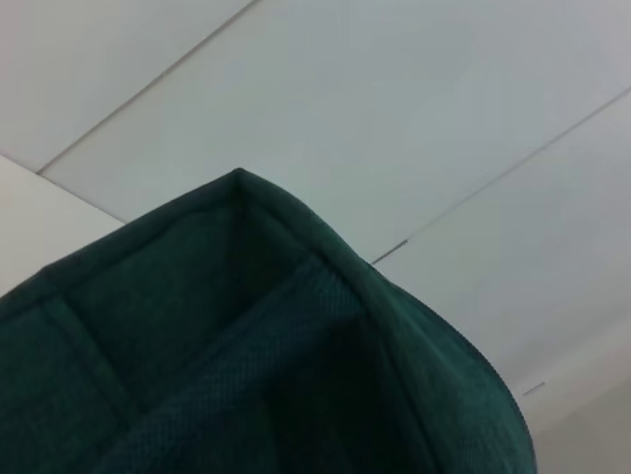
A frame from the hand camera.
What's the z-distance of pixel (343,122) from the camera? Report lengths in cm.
That's 61.2cm.
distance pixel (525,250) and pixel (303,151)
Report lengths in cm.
Approximately 40.7cm.
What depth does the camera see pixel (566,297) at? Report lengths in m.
About 1.111m from the camera.
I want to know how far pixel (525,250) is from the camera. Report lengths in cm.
Depth: 93.3cm.
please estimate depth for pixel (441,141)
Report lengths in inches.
About 27.0in from the camera.
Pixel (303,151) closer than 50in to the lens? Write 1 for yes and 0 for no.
1
